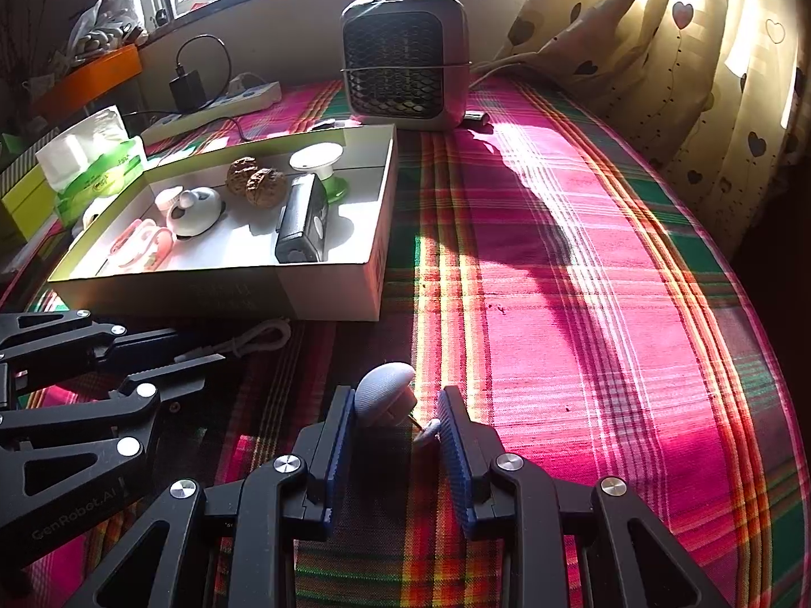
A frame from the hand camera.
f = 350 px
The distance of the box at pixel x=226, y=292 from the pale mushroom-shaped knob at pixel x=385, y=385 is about 9cm.
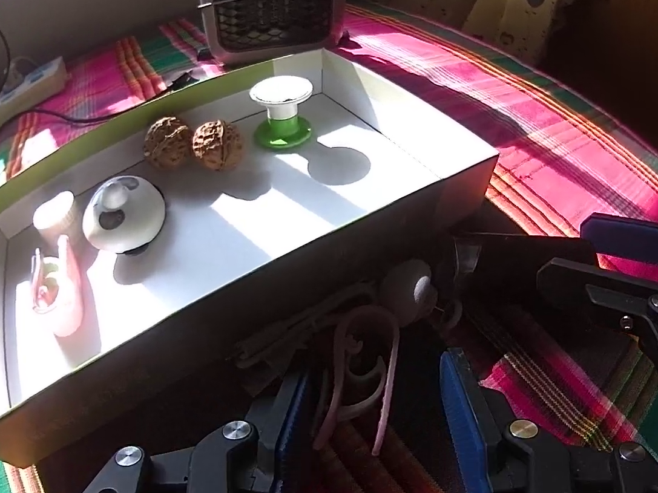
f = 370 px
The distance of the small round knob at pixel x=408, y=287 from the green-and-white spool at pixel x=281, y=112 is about 12cm.
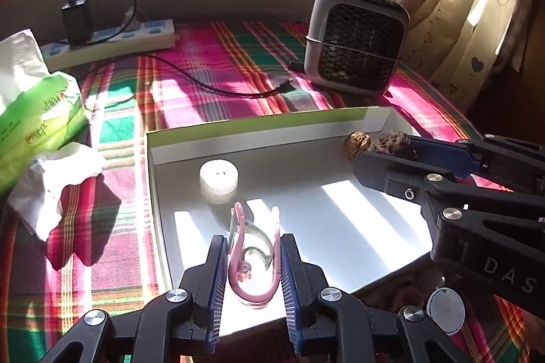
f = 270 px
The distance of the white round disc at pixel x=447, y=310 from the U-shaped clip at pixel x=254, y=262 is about 13cm.
